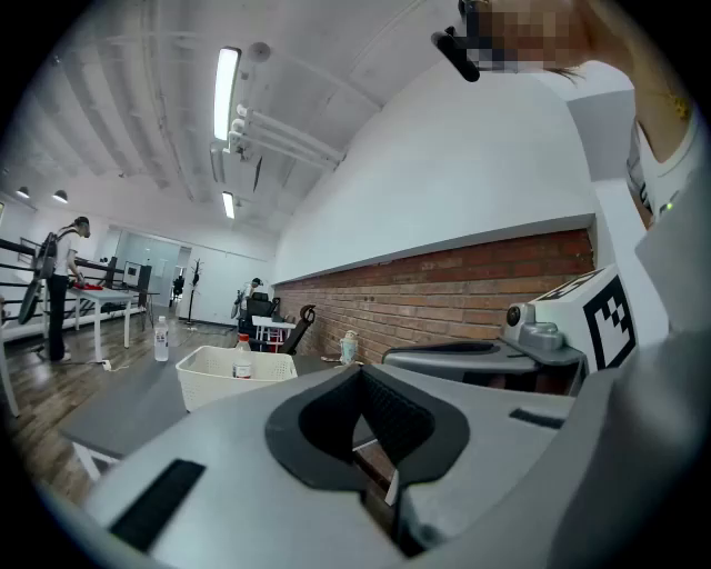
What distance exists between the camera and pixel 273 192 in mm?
3060

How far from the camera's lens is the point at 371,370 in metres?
0.10

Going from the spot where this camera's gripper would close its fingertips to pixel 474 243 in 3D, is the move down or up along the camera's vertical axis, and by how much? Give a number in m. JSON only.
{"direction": "up", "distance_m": 0.208}

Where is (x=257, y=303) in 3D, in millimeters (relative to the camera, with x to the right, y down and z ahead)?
(-2085, 451, 3216)

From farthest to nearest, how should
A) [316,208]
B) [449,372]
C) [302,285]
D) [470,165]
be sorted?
[302,285]
[316,208]
[470,165]
[449,372]

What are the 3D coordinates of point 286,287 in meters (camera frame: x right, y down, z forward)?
(-1.503, 0.102, 3.427)

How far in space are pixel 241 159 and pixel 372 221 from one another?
2174mm

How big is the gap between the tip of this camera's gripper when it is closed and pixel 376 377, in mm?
18

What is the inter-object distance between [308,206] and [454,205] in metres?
2.55

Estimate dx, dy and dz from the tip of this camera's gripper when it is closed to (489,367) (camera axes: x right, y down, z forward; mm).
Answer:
(74, -1, -29)

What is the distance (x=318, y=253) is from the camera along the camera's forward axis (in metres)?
1.71

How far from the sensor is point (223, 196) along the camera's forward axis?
8.577ft

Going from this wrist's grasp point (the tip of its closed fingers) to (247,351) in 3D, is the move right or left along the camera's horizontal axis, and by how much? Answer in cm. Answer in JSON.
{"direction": "left", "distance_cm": 38.7}

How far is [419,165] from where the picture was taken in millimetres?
778

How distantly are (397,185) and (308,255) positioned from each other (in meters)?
1.40

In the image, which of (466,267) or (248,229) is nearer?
(466,267)

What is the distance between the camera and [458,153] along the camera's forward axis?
585 mm

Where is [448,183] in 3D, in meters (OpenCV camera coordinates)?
(0.403, -0.434, 0.624)

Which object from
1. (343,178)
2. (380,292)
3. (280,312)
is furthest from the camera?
(280,312)

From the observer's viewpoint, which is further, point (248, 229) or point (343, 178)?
point (248, 229)

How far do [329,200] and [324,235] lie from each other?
0.47 m

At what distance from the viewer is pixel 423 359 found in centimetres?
10.8

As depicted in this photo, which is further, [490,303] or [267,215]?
[267,215]

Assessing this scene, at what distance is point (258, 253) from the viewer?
4.68m

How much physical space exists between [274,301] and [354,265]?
3236mm

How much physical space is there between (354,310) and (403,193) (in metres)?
0.85

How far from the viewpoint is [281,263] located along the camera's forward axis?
3586mm
